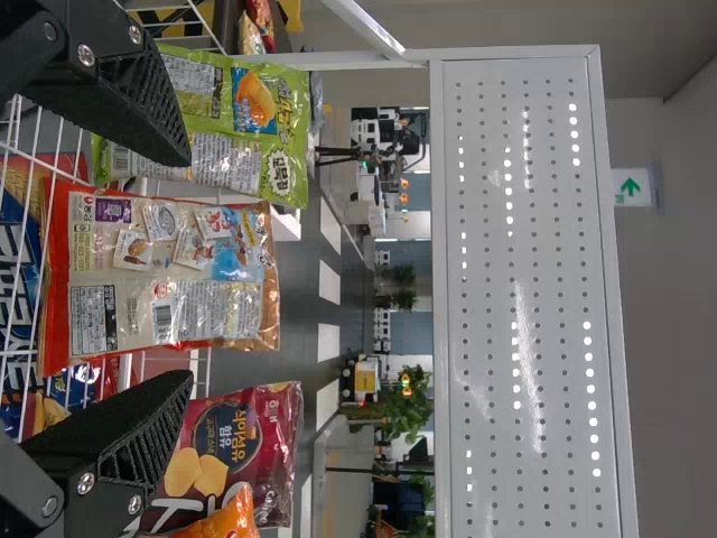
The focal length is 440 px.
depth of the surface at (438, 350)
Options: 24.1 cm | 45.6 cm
45.6 cm
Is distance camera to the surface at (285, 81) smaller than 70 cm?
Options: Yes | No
Yes
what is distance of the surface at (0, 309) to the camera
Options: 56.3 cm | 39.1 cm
39.1 cm
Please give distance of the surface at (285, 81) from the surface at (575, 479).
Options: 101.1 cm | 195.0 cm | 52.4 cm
52.4 cm
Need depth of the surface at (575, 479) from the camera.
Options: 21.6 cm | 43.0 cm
43.0 cm
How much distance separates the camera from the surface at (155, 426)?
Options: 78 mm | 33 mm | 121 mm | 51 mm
121 mm
